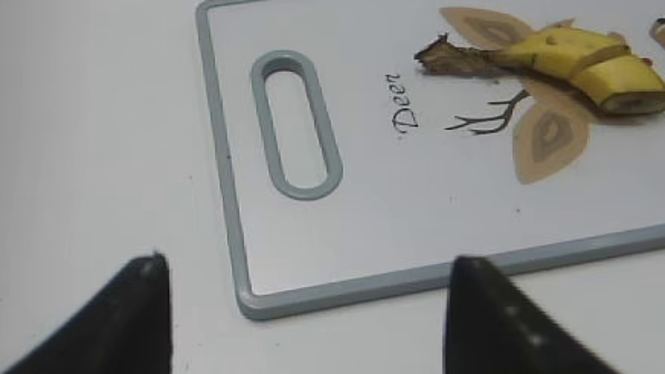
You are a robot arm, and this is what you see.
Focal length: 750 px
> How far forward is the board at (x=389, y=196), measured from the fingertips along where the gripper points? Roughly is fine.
26 centimeters.
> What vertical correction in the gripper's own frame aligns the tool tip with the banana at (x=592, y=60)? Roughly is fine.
5 centimeters down.
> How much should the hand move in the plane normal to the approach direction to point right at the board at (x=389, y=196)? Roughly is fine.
5 centimeters to the right; 11 centimeters down.
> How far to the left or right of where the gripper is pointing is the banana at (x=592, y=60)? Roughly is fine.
16 centimeters to the right.
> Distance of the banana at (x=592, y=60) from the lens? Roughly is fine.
43 centimeters.
